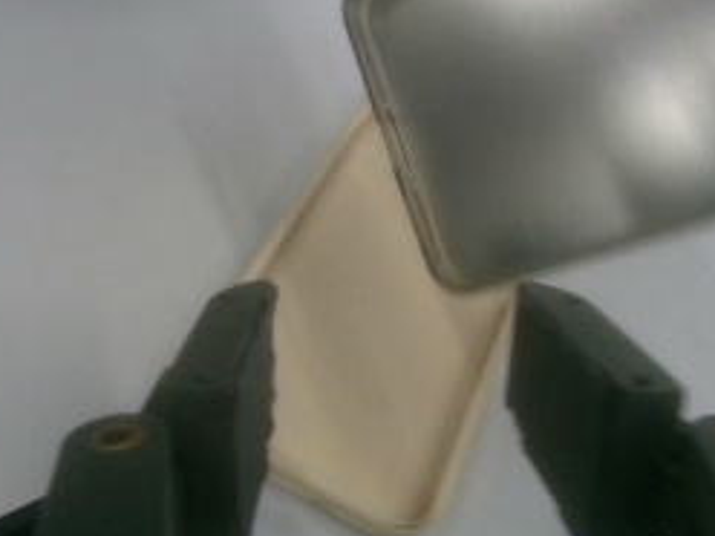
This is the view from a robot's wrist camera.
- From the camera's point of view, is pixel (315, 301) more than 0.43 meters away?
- No
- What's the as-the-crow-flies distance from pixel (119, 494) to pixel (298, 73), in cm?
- 21.3 centimeters
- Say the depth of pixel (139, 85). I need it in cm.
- 22.5 centimeters
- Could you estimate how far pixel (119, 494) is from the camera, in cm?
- 5.9 centimeters
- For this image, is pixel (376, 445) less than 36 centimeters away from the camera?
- Yes
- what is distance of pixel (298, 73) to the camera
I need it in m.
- 0.248 meters
